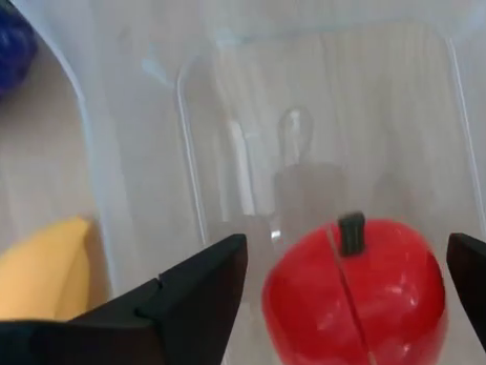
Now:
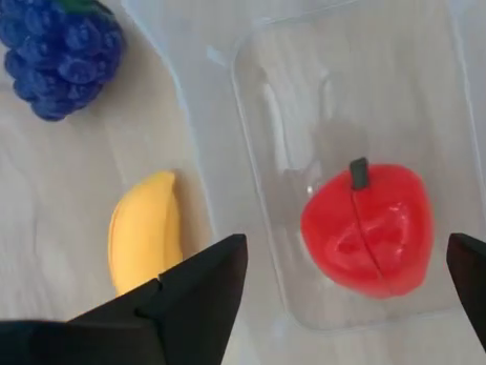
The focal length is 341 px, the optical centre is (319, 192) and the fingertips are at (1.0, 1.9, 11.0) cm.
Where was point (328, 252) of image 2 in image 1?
[303, 341]
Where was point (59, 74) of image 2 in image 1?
out of view
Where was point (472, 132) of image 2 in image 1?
[474, 180]
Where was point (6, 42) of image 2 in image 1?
out of view
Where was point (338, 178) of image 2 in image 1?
[316, 236]
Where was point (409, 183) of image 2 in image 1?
[415, 248]
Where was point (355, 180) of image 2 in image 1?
[346, 242]
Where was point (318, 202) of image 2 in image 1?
[288, 266]
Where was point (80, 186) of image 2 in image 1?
out of view
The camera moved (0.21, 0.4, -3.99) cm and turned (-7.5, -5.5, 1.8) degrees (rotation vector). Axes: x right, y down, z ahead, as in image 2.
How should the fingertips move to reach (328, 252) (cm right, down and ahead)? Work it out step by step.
In image 1: (303, 341)
Lens distortion: small
Corrected for the turn = (303, 341) rotated by (7.5, 5.5, -1.8) degrees = (340, 290)
Parallax in y = 290 - 252 = 38 px
Pixels from centre = 290 - 192 = 98 px
Depth = (focal length · move down - pixels from centre · move ahead) / parallax = (341 · 0.4 - 98 · (-3.99)) / 38 = (136.4 - (-391.02)) / 38 = 527.42 / 38 = 13.9 cm
Right of the camera = (x - centre x) · depth / focal length = (328 - 319) · 13.9 / 341 = 0.4 cm
Down from the camera = (y - centre y) · depth / focal length = (252 - 192) · 13.9 / 341 = 2.4 cm
From the fingertips = (right, down, depth) - fingertips = (0.4, 2.4, 13.9) - (1.0, 1.9, 11.0) = (-0.6, 0.5, 2.9) cm
Between the fingers? no
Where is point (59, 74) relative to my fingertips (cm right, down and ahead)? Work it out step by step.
In image 1: out of view, so can't triangulate
Estimated depth ≈ 15.1 cm
Right of the camera ≈ -11.7 cm
Down from the camera ≈ -5.3 cm
From the fingertips = (right, down, depth) - fingertips = (-11.7, -5.3, 15.1) - (1.0, 1.9, 11.0) = (-12.7, -7.2, 4.1) cm
Between the fingers? no
